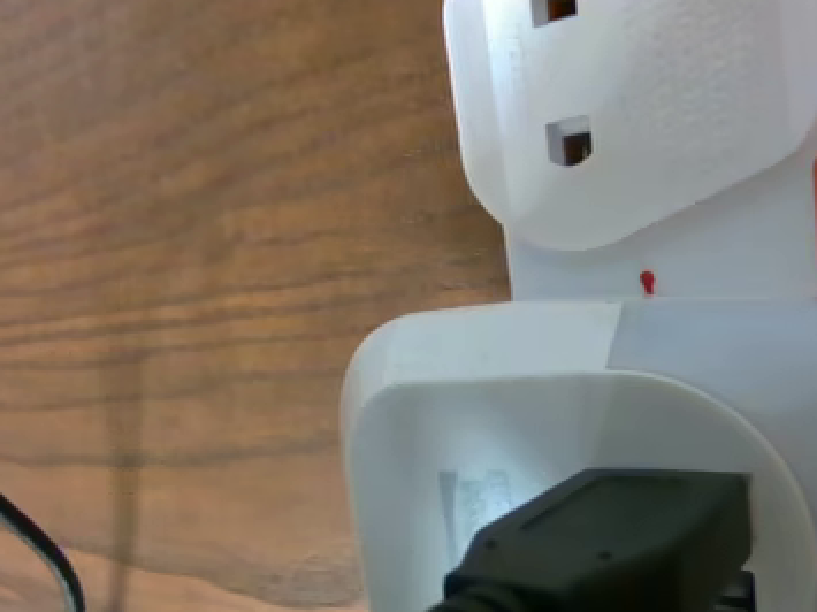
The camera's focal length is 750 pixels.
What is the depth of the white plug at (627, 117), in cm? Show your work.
Real size ≈ 4.5 cm
Opposite edges: (459, 117), (815, 117)
Size in the image = 815 − 459 = 356 px
Depth = focal length × real size / size in the image = 750 × 4.5 / 356 = 9.5 cm
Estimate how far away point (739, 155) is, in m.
0.09
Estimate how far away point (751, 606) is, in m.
0.07
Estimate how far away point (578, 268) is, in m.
0.10
